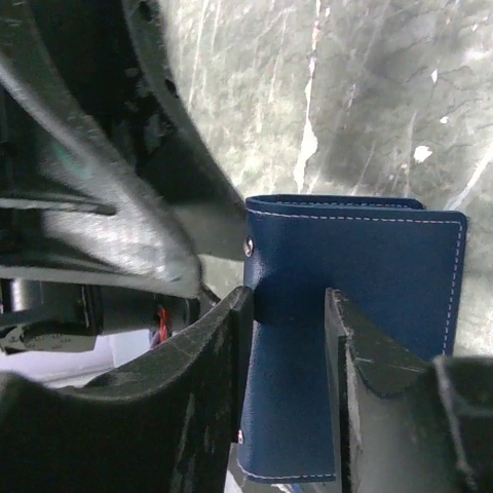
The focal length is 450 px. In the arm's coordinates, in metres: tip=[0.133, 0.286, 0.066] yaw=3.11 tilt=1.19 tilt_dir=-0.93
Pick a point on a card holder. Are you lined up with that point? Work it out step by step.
Card holder: at (373, 247)
Going straight down, the gripper lands at: (289, 300)
Gap right in the picture ~ 0.017 m
Gap up in the picture ~ 0.018 m
Picture right, in the arm's axes = (cos(yaw), sin(yaw)) = (cos(3.11), sin(3.11)) = (-1.000, 0.032)
Picture up, in the arm's axes = (-sin(yaw), cos(yaw)) = (-0.032, -1.000)
Move = gap right * picture right + gap up * picture up = 0.017 * (-1.000, 0.032) + 0.018 * (-0.032, -1.000) = (-0.018, -0.017) m
New position = tip + move = (0.133, 0.286) + (-0.018, -0.017) = (0.115, 0.269) m
Distance to move = sqrt((-0.018)**2 + (-0.017)**2) = 0.025 m
Lined up (within 0.02 m)? 0.025 >= 0.02, so no
